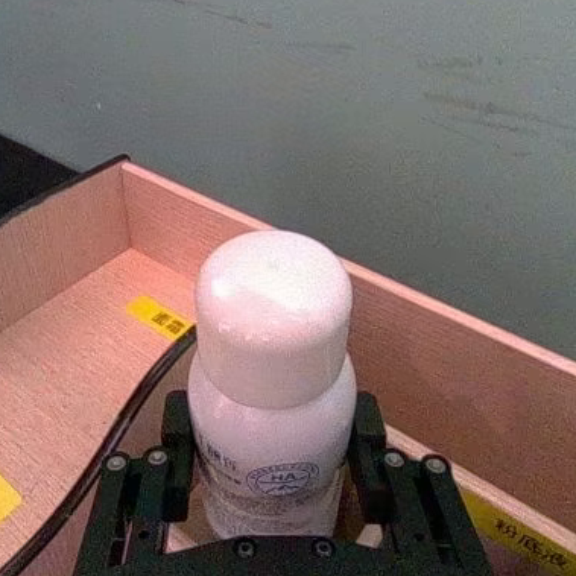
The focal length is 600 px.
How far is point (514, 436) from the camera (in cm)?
22.3
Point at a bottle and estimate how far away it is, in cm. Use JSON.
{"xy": [272, 379], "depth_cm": 12.0}
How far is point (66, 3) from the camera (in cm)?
47.0
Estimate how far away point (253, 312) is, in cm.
11.5
